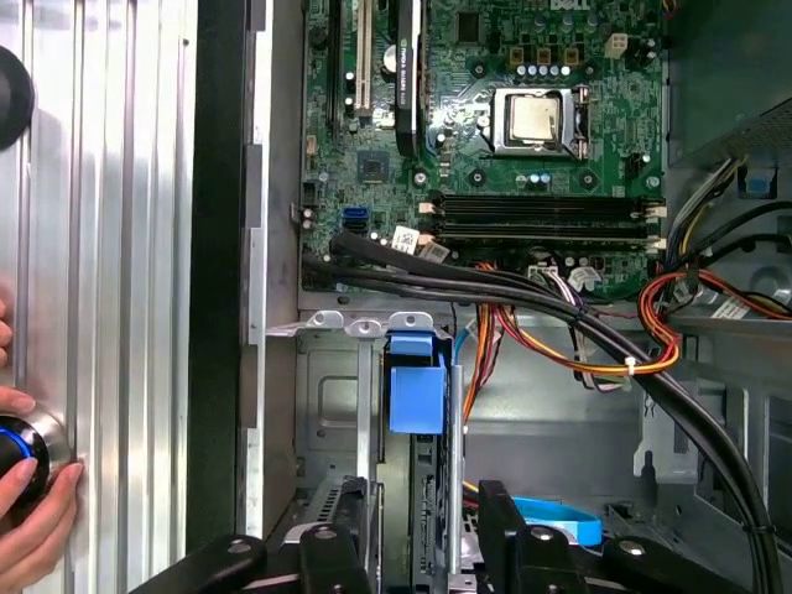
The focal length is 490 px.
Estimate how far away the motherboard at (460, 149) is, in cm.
33.4
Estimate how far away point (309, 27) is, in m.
0.339
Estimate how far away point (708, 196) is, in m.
0.314
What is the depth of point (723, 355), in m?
0.264
